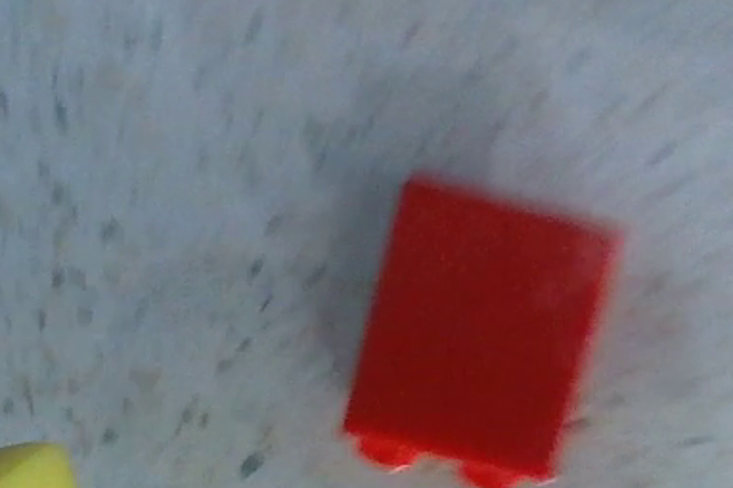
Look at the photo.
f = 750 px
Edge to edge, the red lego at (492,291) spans 3 centimeters.
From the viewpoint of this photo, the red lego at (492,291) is 10 centimeters away.
